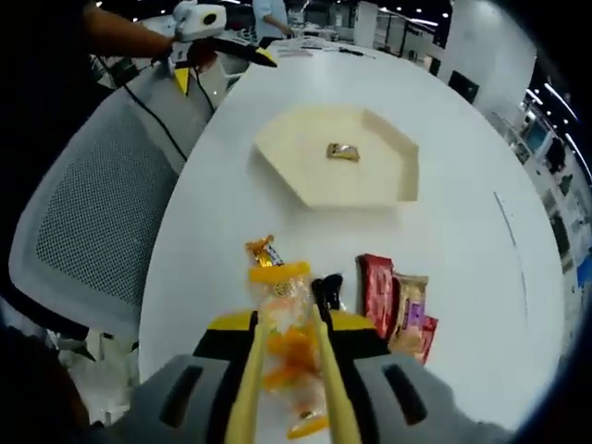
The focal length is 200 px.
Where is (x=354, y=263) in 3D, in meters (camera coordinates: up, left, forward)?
(-0.034, -0.059, 0.175)

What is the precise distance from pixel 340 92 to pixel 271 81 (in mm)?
180

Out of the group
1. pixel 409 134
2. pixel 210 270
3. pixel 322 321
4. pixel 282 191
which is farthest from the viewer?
pixel 409 134

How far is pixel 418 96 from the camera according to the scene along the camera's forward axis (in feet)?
1.386

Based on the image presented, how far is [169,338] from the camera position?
13.6 cm

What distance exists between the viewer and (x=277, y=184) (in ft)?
0.724

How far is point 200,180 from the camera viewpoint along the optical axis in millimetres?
227

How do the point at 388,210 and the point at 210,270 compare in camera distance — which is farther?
the point at 388,210

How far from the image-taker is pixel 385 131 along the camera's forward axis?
24.6 cm

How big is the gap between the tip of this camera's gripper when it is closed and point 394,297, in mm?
78

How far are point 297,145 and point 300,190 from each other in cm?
7.9

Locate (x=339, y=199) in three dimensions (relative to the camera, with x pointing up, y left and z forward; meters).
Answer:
(0.030, -0.050, 0.203)

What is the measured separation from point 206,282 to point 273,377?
104mm

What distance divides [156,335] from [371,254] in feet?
0.743

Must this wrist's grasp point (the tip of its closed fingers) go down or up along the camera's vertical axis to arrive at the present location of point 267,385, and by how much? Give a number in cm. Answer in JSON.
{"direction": "down", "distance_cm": 6.7}

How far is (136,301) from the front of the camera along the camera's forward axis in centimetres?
15.4

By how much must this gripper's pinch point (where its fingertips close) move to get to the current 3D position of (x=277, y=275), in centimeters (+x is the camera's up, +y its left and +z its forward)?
(1.7, 2.3, 2.6)

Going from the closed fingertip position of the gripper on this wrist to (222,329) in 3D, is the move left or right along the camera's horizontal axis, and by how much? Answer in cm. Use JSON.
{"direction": "left", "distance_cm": 4.5}

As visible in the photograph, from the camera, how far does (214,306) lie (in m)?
0.155

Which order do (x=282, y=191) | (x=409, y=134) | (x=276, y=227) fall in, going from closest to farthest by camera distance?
(x=276, y=227) → (x=282, y=191) → (x=409, y=134)

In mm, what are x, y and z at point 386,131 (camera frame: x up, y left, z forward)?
(145, -143, 245)

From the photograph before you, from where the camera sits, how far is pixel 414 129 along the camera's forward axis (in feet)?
0.985

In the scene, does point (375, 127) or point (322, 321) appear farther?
point (375, 127)

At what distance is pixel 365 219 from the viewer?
19.8 cm

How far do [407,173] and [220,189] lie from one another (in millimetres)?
235

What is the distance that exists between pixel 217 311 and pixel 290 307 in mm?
69

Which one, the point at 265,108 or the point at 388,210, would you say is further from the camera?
the point at 265,108
